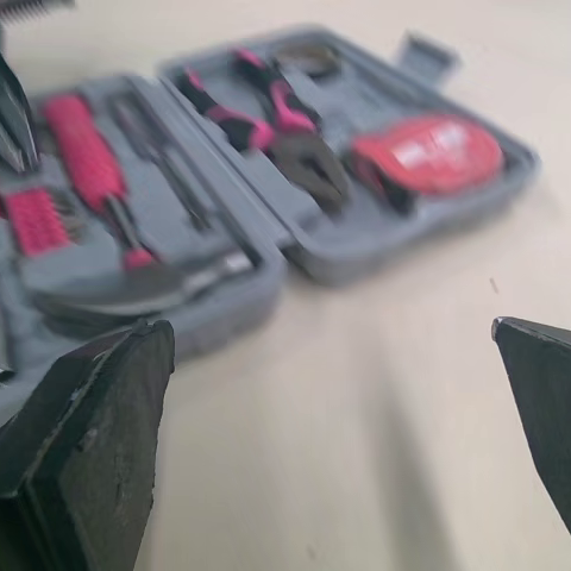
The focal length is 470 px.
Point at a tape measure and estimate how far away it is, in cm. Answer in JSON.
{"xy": [428, 155], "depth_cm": 20.4}
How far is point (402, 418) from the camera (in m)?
0.146
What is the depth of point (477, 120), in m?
0.225
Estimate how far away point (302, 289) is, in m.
0.179
